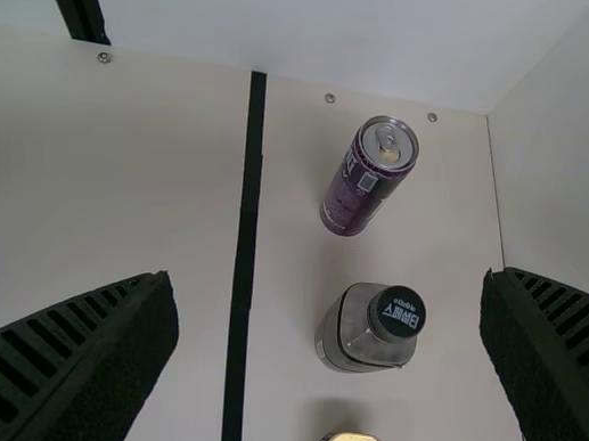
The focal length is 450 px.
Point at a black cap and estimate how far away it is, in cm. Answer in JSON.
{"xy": [397, 310], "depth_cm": 31.8}
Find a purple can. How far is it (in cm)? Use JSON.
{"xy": [381, 156], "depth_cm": 37.6}
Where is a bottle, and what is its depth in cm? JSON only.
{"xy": [368, 331], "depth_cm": 33.3}
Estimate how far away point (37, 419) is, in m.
0.061
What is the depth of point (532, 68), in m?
0.543
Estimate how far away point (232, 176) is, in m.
0.492
